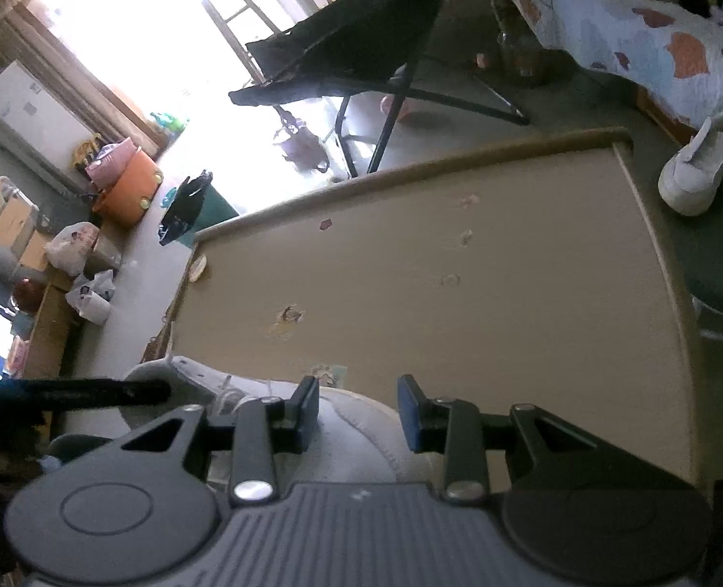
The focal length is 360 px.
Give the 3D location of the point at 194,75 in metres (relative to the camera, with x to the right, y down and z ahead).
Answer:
(-1.478, -1.944, 2.535)

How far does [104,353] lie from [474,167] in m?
1.79

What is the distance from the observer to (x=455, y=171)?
278mm

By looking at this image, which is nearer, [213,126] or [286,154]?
[286,154]

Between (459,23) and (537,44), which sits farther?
(459,23)

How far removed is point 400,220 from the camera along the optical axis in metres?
0.28

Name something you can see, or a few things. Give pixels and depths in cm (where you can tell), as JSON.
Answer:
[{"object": "black folding chair", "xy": [364, 57], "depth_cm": 67.6}, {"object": "quilted bed", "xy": [655, 37]}]

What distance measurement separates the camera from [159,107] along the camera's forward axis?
2.52m

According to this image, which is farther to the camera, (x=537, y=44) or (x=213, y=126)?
(x=213, y=126)

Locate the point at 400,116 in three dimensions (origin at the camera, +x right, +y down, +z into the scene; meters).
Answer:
(0.133, -0.601, 1.115)

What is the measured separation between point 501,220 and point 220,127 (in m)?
2.36

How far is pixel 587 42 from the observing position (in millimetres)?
538

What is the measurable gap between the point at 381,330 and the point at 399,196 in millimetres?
120

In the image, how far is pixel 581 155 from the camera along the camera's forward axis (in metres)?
0.23

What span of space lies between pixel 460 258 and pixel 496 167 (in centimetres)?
8.9

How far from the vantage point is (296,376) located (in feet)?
0.83

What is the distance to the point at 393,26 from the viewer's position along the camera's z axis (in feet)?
2.03

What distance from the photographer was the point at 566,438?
0.07 meters
